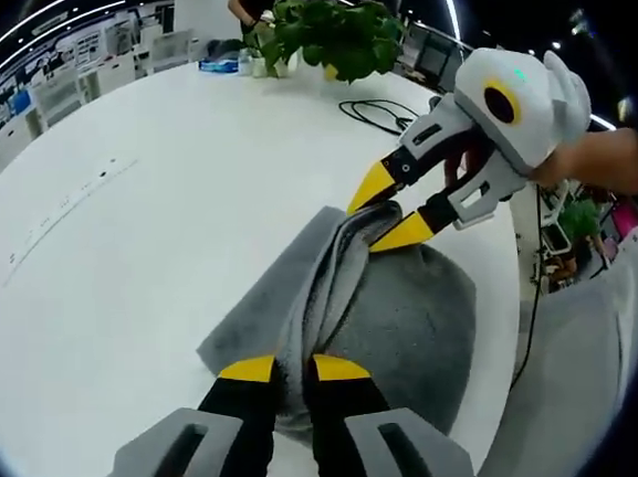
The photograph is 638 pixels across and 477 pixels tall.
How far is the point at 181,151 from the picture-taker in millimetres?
271

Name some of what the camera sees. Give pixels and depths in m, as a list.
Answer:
- grey towel [421,324]: 0.157 m
- white table [156,224]: 0.194 m

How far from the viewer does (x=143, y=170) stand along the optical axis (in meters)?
0.236

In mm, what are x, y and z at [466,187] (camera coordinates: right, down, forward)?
(104, -37, 140)

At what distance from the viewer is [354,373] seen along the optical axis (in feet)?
0.277

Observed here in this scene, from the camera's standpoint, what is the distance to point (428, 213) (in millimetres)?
152

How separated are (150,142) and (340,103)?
1.361ft

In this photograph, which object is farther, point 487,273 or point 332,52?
point 332,52

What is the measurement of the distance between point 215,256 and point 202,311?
5.1 cm

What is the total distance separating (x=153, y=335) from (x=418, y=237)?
0.689 feet

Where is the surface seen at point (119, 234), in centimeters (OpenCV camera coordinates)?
(-20.1, -0.7, 17.5)

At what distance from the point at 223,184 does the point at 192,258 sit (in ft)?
0.328

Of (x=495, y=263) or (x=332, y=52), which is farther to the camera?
(x=332, y=52)

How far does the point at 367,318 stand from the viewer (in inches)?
5.89

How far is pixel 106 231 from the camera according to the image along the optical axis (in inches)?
6.79

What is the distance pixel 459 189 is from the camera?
5.60 inches

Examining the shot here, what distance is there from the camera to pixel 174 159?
0.258 m

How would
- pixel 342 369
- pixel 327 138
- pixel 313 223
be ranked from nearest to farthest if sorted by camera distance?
1. pixel 342 369
2. pixel 313 223
3. pixel 327 138
